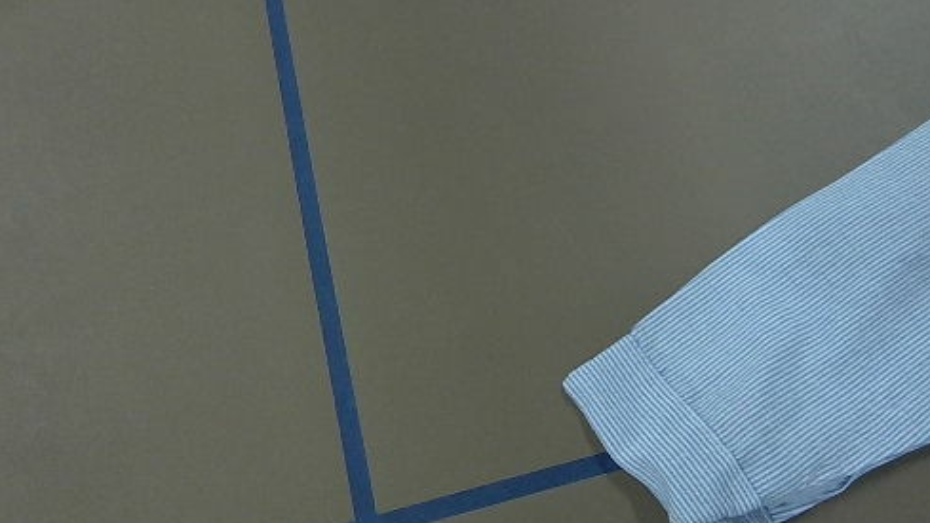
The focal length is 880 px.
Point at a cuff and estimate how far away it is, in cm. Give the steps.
Location: (658, 440)
Edges: (638, 478), (703, 422)
Span in pixels = √((703 − 638)² + (478 − 422)²) = 86 px
Physical span ≈ 4.0 cm
Depth = focal length × physical span ÷ span in pixels = 880 × 4.0 ÷ 86 = 40.9 cm
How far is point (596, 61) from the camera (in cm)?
51.1
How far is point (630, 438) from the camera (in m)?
0.422
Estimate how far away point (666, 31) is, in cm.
51.9
